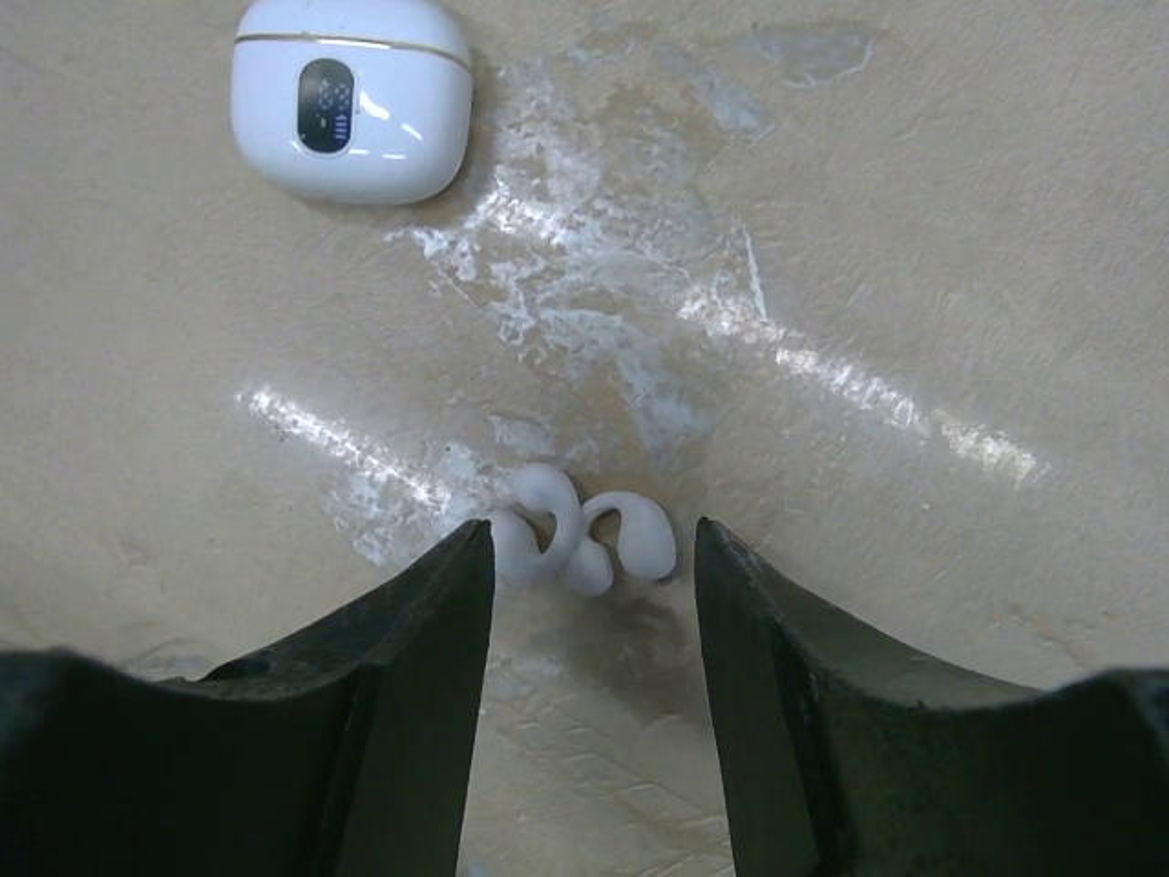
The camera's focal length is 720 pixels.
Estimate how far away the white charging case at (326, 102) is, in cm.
15.4
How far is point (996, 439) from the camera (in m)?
0.164
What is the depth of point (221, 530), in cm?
18.8
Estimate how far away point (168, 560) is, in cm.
19.1
